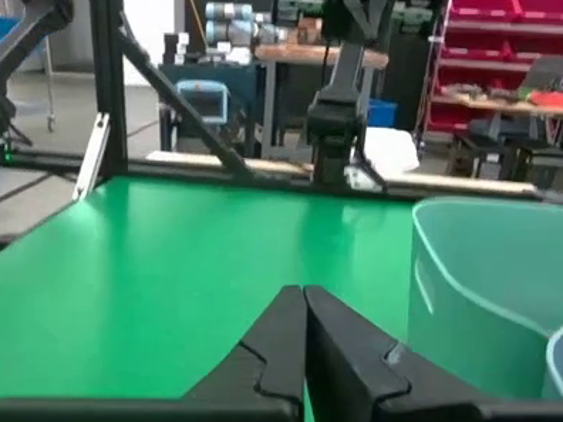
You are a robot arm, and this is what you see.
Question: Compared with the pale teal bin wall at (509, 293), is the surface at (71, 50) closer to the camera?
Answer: nope

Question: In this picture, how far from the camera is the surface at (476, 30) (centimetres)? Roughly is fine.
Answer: 389 centimetres

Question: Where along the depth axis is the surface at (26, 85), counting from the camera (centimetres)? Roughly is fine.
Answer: 481 centimetres

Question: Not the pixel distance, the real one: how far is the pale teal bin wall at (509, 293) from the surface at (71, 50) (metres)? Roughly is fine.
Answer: 5.53 metres

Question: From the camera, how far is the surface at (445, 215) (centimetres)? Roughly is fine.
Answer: 39 centimetres

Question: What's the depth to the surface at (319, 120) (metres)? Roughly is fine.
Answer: 0.70 metres

